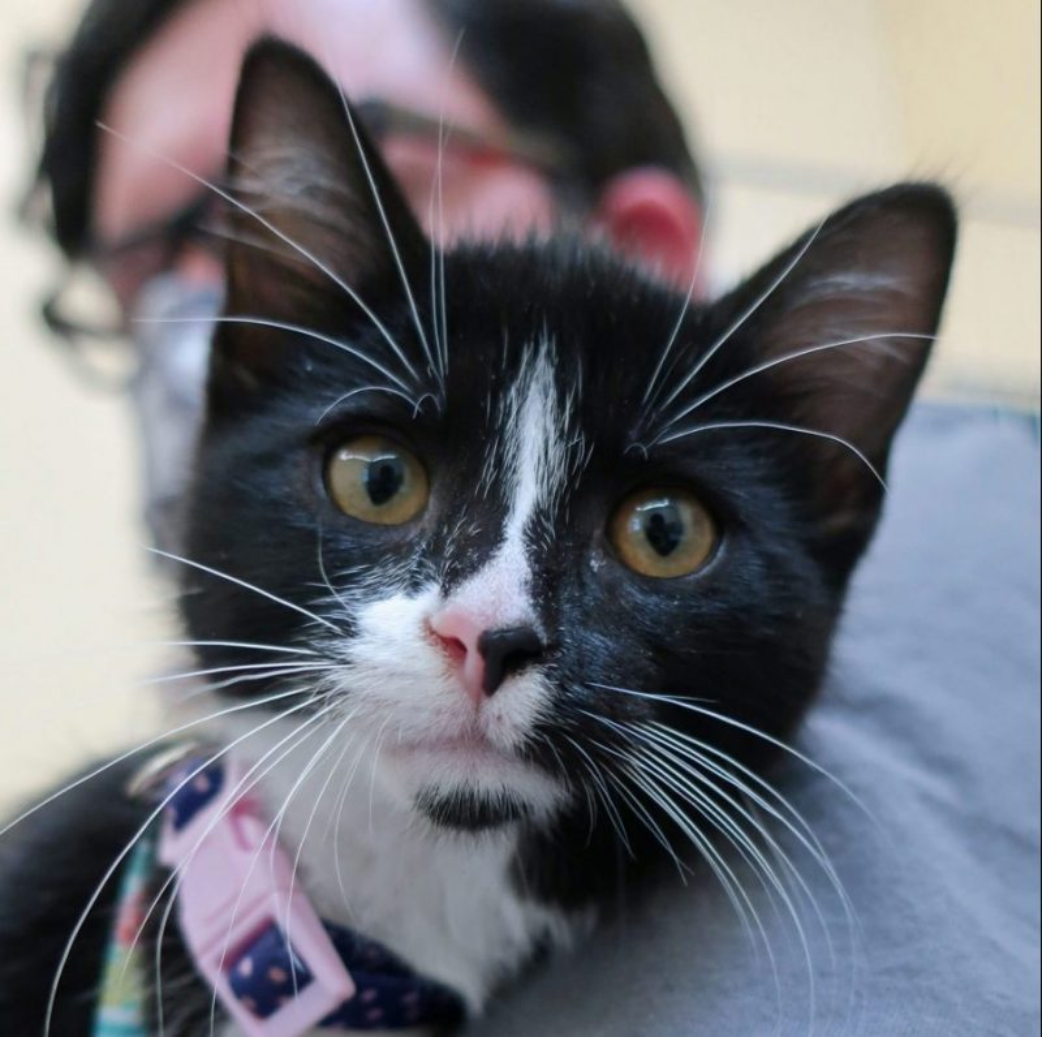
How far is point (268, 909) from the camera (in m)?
0.260
